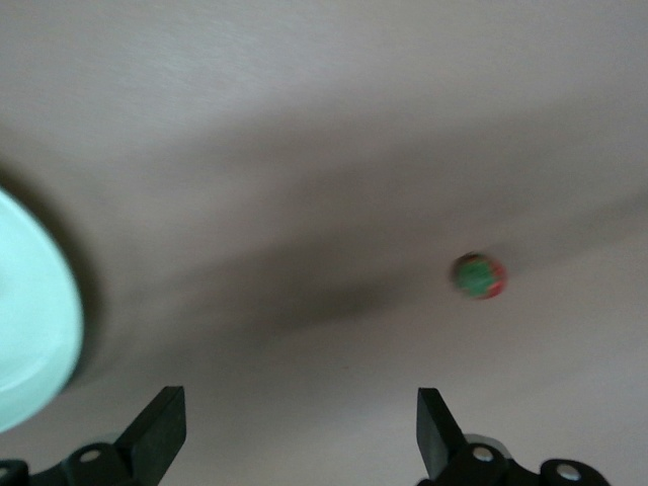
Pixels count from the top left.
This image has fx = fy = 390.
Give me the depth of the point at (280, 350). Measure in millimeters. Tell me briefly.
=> 292 millimetres from the camera.
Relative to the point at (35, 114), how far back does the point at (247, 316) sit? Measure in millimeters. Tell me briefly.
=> by 61 millimetres
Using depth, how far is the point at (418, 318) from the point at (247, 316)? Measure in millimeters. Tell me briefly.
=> I get 128 millimetres.
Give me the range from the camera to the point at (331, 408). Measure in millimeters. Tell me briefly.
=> I'd estimate 318 millimetres.
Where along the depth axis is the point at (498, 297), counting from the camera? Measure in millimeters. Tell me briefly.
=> That's 304 millimetres.
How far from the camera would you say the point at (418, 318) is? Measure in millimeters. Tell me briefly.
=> I'd estimate 300 millimetres.
